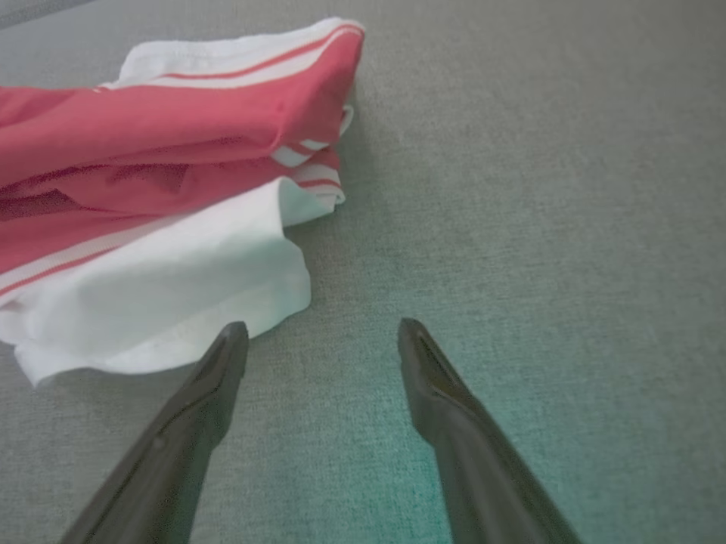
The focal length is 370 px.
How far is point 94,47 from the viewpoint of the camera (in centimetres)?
23.8

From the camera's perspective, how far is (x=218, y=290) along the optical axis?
4.82 inches

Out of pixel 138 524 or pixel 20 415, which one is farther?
pixel 20 415

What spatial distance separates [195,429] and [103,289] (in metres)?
0.071

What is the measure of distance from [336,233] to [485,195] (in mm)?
64

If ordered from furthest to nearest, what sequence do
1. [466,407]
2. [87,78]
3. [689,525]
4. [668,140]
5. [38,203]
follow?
[87,78]
[668,140]
[38,203]
[689,525]
[466,407]

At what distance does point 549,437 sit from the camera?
0.125m

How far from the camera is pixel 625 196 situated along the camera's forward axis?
164 mm

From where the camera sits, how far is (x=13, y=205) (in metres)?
0.143

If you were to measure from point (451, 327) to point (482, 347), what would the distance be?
0.49 inches

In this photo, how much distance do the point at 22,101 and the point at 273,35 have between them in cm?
12.9

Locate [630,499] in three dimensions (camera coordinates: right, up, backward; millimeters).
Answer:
(83, -71, -118)

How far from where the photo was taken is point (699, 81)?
0.658ft

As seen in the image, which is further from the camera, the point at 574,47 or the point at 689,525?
the point at 574,47

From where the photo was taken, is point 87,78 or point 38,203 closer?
point 38,203

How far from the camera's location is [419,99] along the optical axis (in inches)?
7.62

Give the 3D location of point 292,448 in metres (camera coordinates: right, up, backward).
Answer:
(-0.024, -0.061, -0.122)

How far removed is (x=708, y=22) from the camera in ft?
0.764

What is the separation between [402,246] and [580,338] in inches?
2.79

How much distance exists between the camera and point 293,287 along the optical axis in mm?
131

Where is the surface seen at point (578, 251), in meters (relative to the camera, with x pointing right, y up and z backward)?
(0.082, 0.008, -0.153)

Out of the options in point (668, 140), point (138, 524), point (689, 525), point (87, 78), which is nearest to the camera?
point (138, 524)

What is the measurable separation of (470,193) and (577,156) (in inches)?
2.00
